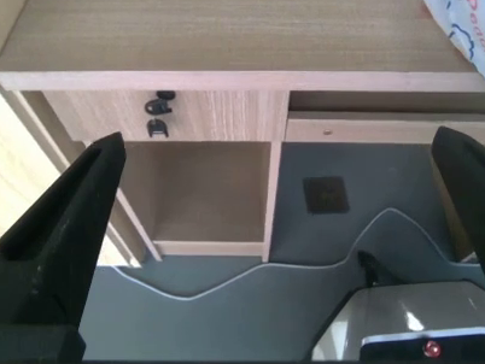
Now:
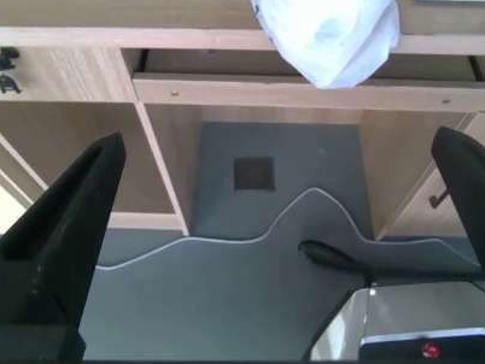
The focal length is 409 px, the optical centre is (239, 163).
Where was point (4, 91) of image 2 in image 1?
[151, 134]
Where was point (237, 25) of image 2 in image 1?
[439, 68]
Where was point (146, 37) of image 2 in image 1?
[332, 81]
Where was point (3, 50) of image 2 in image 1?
[159, 93]
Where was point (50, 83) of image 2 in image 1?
[194, 124]
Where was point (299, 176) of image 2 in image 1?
[373, 196]
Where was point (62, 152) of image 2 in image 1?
[146, 181]
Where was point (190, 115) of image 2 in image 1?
hidden
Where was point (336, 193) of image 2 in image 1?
[412, 213]
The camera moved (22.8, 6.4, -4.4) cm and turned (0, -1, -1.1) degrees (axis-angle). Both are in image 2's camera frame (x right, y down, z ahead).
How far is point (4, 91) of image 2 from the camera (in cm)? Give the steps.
Same point in image 1: (151, 134)
Lens distortion: small
Without the rotation = (151, 134) rotated by (0, 1, 1.1) degrees = (159, 132)
Parallax in x = 159 - 4 = 155 px
Pixels from centre = 159 - 239 = -80 px
Depth = (focal length * move right - pixels from centre * move ahead) / parallax = (409 * 22.8 - (-80) * (-4.4)) / 155 = (9325.2 - 352) / 155 = 8973.2 / 155 = 57.9 cm
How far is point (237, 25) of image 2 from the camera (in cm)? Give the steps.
Same point in image 1: (439, 68)
Lens distortion: small
Without the rotation = (439, 68) rotated by (0, 1, 1.1) degrees = (450, 71)
Parallax in x = 450 - 237 = 213 px
Pixels from centre = 450 - 239 = 211 px
Depth = (focal length * move right - pixels from centre * move ahead) / parallax = (409 * 22.8 - 211 * (-4.4)) / 213 = (9325.2 - (-928.4)) / 213 = 10253.6 / 213 = 48.1 cm
